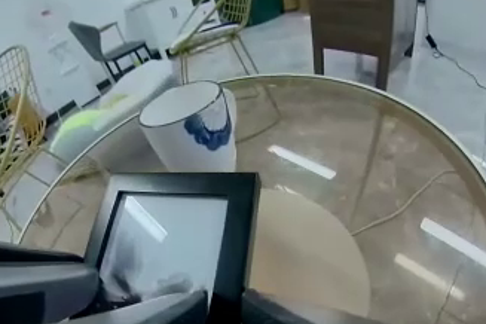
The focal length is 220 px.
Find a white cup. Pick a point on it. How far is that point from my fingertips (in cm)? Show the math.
Where the fingertips would meet: pixel (214, 289), depth ≈ 10.7 cm
White cup: pixel (188, 125), depth ≈ 15.8 cm
Ahead = object depth - fingertip depth = 15.8 - 10.7 = 5.1 cm
Right of the fingertips ≈ -2.2 cm
Down from the fingertips ≈ -9.5 cm
Total distance = √(ahead² + right² + down²) = √(5.1² + (-2.2)² + (-9.5)²) = 11.0 cm
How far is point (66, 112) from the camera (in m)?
2.284
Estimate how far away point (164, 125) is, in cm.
15.8
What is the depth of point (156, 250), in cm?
11.6
